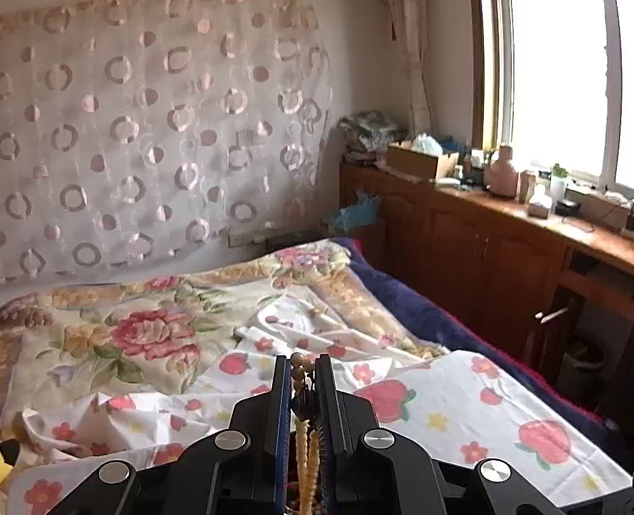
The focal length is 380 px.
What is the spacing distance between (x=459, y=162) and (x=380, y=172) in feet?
1.472

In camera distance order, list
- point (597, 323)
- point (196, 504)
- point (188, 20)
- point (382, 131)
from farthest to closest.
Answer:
point (382, 131), point (188, 20), point (597, 323), point (196, 504)

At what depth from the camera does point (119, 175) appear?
1.742 m

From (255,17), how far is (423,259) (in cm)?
161.0

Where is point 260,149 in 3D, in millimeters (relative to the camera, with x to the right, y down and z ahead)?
(-316, -620, 2068)

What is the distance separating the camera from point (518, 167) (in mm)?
1559

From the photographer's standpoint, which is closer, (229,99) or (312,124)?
(229,99)

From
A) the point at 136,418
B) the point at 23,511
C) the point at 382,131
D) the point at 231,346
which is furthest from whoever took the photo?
the point at 382,131

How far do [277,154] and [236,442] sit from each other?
84.75 inches

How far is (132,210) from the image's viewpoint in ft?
6.037

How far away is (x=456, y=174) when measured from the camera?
5.993 ft

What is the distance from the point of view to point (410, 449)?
0.073 meters

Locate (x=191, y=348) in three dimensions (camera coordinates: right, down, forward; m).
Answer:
(-0.346, 0.249, 0.975)

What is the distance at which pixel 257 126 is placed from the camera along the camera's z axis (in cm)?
200.8

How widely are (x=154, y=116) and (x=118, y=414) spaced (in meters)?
1.593

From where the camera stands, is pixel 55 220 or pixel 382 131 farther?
pixel 382 131

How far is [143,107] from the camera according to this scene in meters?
1.680

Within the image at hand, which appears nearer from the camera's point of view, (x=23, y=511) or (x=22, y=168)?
(x=23, y=511)

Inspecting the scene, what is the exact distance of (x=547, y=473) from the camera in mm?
321

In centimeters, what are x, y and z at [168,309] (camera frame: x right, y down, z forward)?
(-49.2, 16.8, 116.7)

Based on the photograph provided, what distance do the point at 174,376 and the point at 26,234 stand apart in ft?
4.738

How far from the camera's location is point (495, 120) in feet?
6.064

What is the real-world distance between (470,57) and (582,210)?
102.6cm
